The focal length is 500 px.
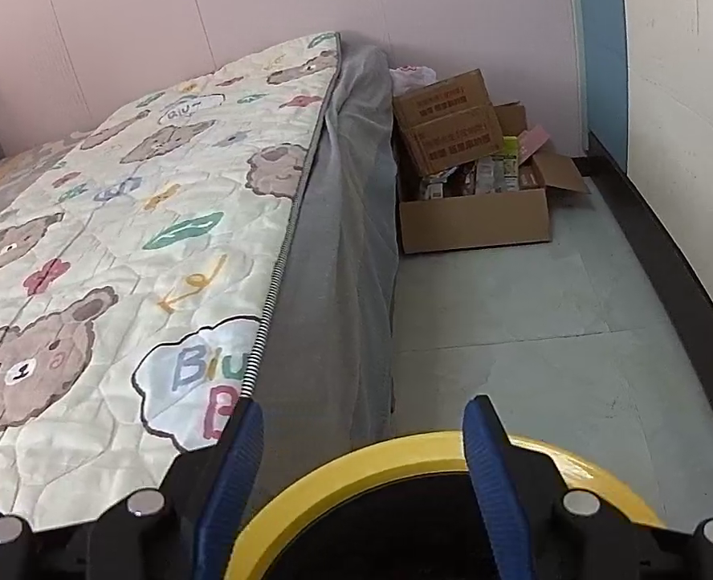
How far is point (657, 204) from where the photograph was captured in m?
0.999

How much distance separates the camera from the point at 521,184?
4.810 feet

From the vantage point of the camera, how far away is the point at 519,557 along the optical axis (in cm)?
7.3

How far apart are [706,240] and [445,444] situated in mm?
791

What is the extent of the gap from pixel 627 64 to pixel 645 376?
75.6cm

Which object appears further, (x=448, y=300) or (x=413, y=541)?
(x=448, y=300)

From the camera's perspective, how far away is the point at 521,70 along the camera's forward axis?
1429 millimetres

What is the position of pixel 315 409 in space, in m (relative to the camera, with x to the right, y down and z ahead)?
(-0.038, 0.111, 0.449)

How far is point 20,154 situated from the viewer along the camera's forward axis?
5.749ft

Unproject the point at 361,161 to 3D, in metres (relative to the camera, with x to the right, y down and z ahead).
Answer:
(0.009, -0.228, 0.859)

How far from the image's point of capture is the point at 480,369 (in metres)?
1.046

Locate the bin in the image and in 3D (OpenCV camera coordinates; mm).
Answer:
(587, 475), at (136, 111, 256)

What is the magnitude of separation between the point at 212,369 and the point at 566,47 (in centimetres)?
151.7

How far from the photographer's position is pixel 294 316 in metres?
0.466

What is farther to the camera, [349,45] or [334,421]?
[349,45]

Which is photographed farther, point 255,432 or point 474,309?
point 474,309

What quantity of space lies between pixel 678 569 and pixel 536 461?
0.123 feet

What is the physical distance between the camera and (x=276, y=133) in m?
0.792
